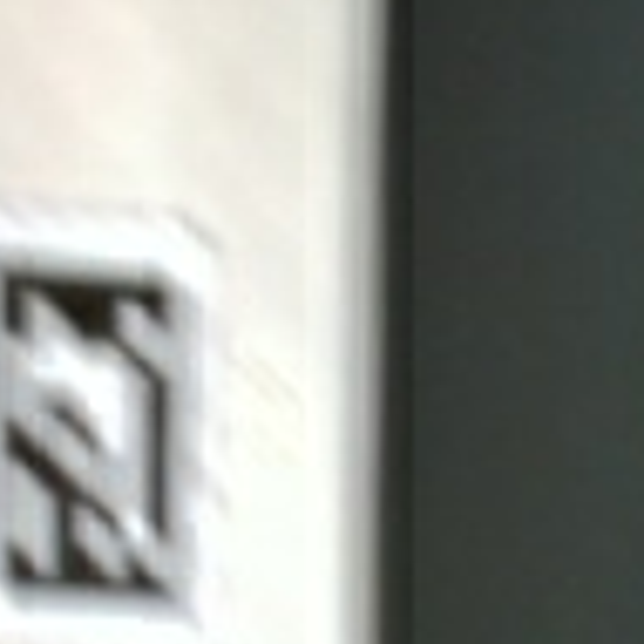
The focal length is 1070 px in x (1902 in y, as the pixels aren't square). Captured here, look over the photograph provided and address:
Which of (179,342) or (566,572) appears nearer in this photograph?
(179,342)

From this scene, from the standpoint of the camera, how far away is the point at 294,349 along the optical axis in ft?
0.38

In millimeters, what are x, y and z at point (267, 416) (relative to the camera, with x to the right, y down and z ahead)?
(-6, 6, 115)

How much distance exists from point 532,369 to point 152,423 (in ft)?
0.19

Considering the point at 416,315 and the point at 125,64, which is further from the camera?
the point at 416,315

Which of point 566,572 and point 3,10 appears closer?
point 3,10

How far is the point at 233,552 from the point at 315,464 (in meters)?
0.01

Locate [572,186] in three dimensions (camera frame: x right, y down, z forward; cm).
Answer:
(3.3, -1.0, 14.8)

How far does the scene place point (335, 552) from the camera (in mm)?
118

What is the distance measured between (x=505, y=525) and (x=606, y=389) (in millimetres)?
17

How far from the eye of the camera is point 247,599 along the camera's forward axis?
0.381 feet

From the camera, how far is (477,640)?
0.15 m

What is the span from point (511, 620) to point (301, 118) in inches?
2.38

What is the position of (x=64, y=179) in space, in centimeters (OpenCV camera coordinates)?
(-2.7, -0.8, 10.9)

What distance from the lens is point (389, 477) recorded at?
0.15m

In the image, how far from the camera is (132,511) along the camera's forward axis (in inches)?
4.46

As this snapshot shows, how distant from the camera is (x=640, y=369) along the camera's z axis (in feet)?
0.50

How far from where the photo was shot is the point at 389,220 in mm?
145

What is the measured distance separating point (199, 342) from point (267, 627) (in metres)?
0.02

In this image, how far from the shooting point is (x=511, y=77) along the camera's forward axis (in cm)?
14.6

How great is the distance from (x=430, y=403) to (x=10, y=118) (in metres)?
0.06
